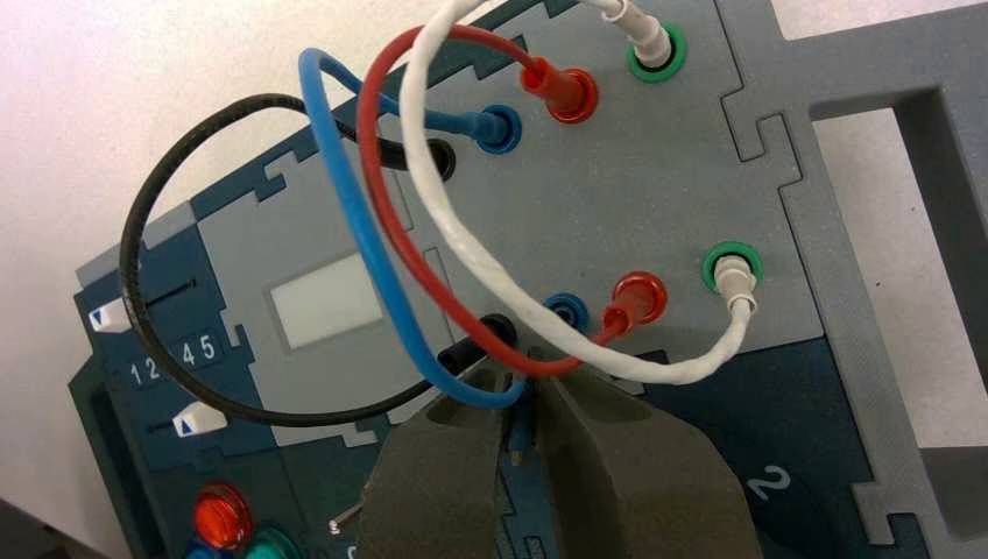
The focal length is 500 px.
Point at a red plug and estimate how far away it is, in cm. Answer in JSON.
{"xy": [640, 297], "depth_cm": 13.0}
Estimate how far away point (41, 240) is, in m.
0.42
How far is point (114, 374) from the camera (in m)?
0.25
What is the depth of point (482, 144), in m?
0.14
